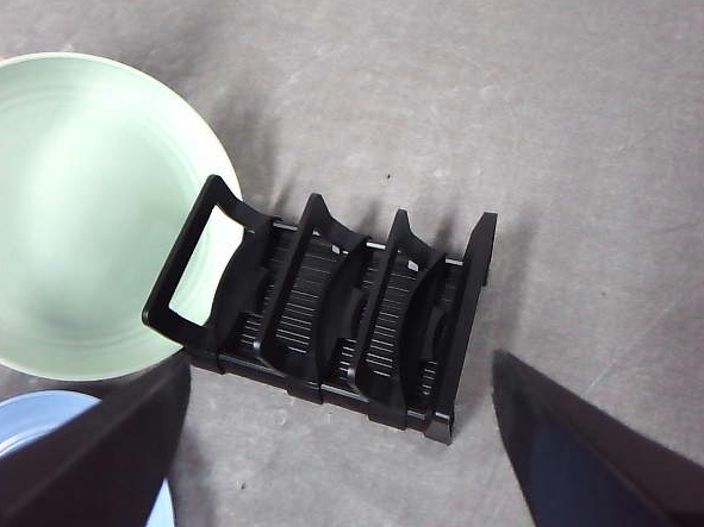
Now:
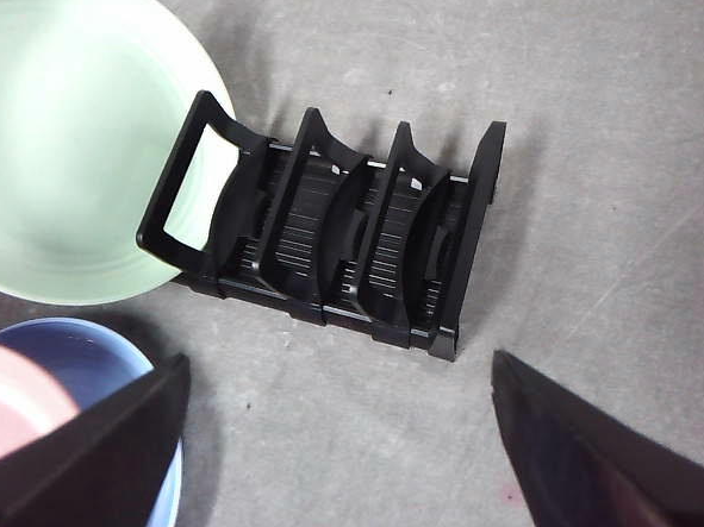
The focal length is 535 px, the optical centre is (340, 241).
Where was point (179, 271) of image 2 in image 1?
[180, 347]
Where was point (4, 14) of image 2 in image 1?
[31, 103]
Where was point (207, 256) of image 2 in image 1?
[209, 331]
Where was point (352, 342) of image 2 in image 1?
[348, 421]
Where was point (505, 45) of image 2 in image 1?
[497, 136]
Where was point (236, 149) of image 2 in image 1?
[241, 227]
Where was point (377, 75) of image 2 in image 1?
[376, 160]
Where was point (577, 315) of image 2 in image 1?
hidden
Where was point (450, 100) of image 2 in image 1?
[445, 185]
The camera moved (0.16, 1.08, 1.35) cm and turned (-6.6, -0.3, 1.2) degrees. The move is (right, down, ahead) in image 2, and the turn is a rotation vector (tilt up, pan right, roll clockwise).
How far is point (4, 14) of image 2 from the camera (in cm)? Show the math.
In image 1: (31, 103)
Lens distortion: small
Without the rotation = (31, 103) rotated by (6.6, 0.3, -1.2) degrees = (20, 42)
Parallax in y = 42 − 14 = 28 px
Pixels from centre = 42 − 241 = -199 px
Depth = (focal length × move down − pixels from centre × move ahead) / parallax = (535 × 1.08 − (-199) × 1.35) / 28 = (577.8 − (-268.65)) / 28 = 846.45 / 28 = 30.2 cm
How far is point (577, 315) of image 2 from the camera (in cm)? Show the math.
In image 1: hidden, so can't triangulate
Depth ≈ 31.5 cm
